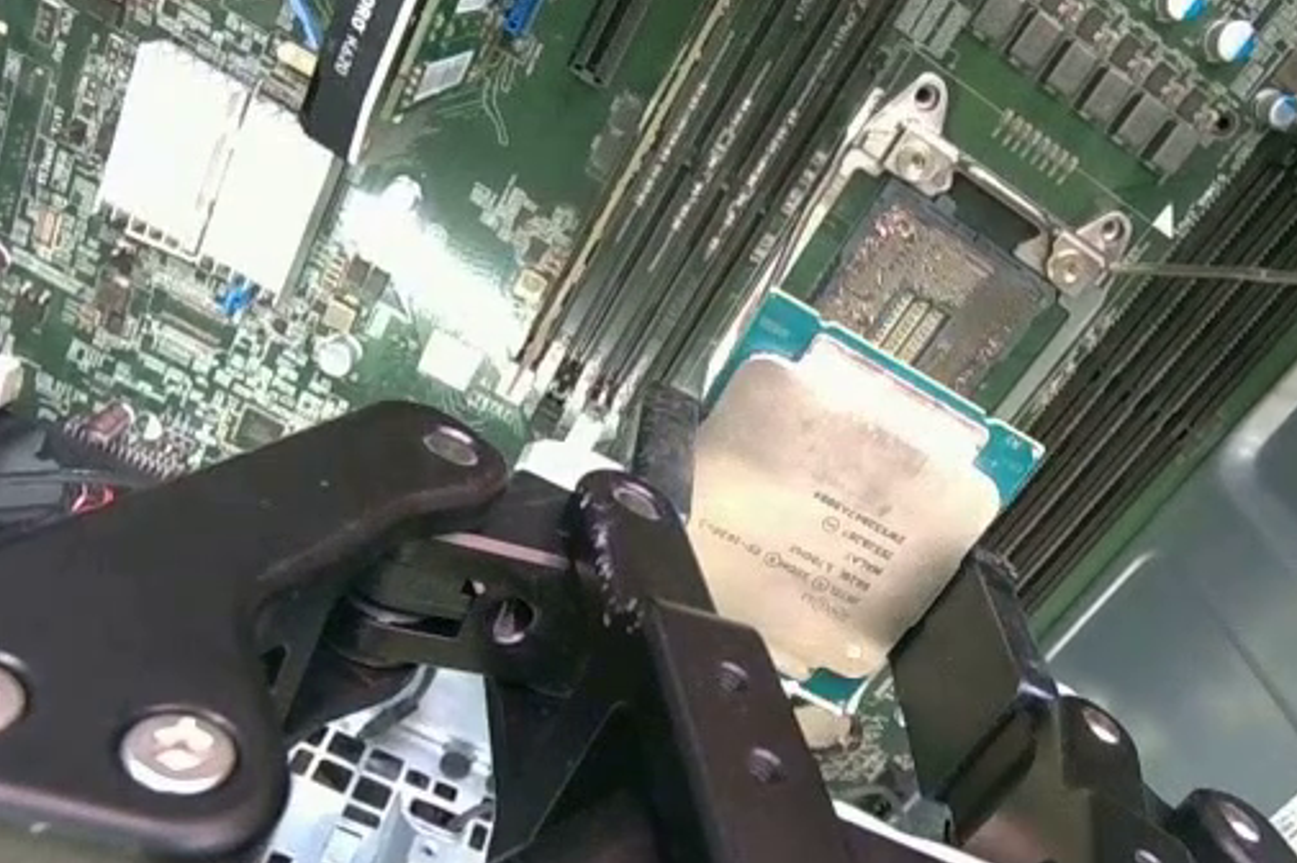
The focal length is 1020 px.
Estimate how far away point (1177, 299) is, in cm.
25.7
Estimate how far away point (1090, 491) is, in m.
0.281
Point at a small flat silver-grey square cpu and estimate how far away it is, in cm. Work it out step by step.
Pixel: (874, 489)
Edges: (698, 425), (949, 582)
Apparent size = √((949 − 698)² + (582 − 425)²) = 296 px
Physical size ≈ 4.3 cm
Distance from the camera = focal length × physical size ÷ apparent size = 1020 × 4.3 ÷ 296 = 14.8 cm
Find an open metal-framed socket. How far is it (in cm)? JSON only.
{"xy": [938, 250], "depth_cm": 24.8}
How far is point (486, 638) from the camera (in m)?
0.104
